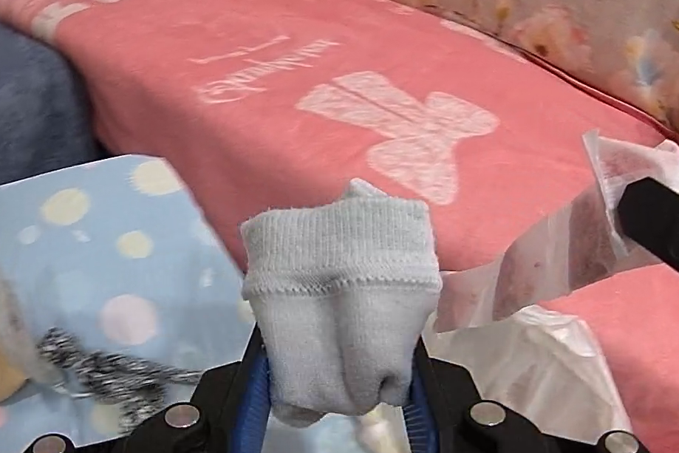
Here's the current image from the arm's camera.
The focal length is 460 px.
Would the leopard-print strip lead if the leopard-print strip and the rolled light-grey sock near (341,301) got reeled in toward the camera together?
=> no
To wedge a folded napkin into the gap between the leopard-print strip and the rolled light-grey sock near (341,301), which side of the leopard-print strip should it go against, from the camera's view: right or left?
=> right
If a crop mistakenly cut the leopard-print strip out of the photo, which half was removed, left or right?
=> left
